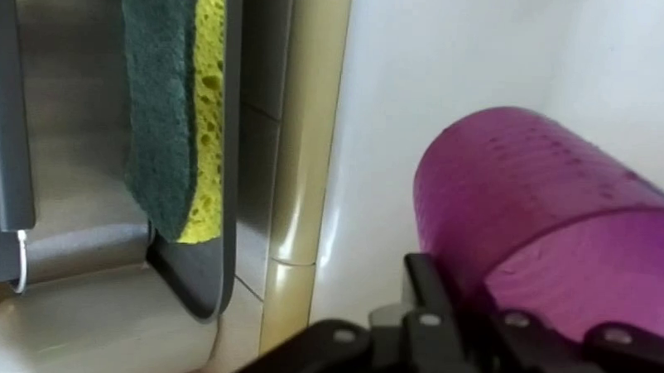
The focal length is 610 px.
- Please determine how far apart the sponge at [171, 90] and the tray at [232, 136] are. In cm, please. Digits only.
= 3.1
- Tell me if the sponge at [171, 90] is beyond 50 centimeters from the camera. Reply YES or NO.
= NO.
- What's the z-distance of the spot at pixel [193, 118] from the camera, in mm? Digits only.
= 248
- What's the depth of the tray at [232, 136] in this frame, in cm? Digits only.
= 25.6
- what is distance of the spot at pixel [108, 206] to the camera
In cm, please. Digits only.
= 32.1
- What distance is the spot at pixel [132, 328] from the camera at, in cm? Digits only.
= 37.9
